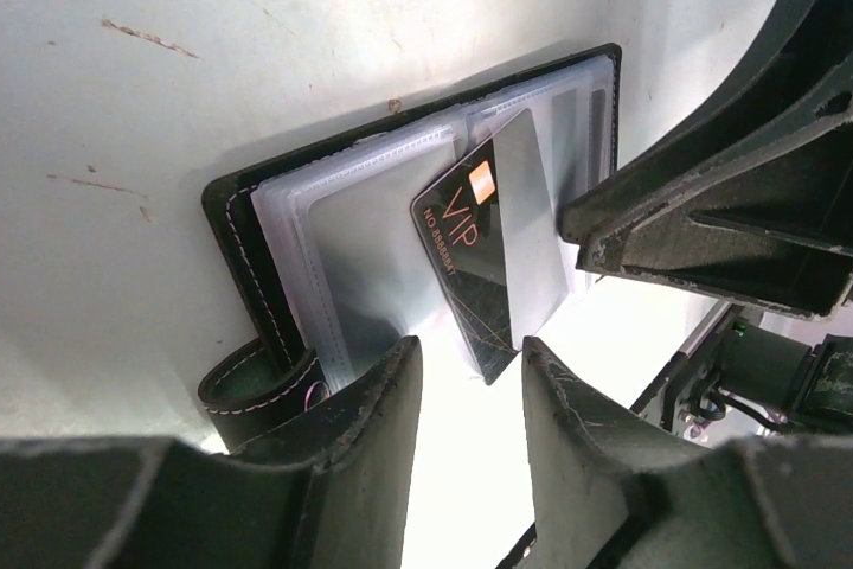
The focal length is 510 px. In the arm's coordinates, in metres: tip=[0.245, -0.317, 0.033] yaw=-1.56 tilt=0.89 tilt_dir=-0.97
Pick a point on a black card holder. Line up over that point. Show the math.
Black card holder: at (277, 349)
Where the gripper would land: (436, 330)
Gap right in the picture: about -0.047 m
Gap up in the picture: about 0.011 m (as if seen from straight overhead; perspective puts the point's pixel below the landing spot)
Picture right, in the arm's axes = (cos(yaw), sin(yaw)) = (cos(-1.56), sin(-1.56)) = (0.011, -1.000)
Picture up, in the arm's axes = (-sin(yaw), cos(yaw)) = (1.000, 0.011)
Move = gap right * picture right + gap up * picture up = -0.047 * (0.011, -1.000) + 0.011 * (1.000, 0.011) = (0.010, 0.047) m
New position = tip + move = (0.245, -0.317) + (0.010, 0.047) = (0.255, -0.270) m
Length of the move = sqrt(0.010^2 + 0.047^2) = 0.048 m
Lined up to begin with (within 0.02 m)? 0.048 >= 0.02, so no
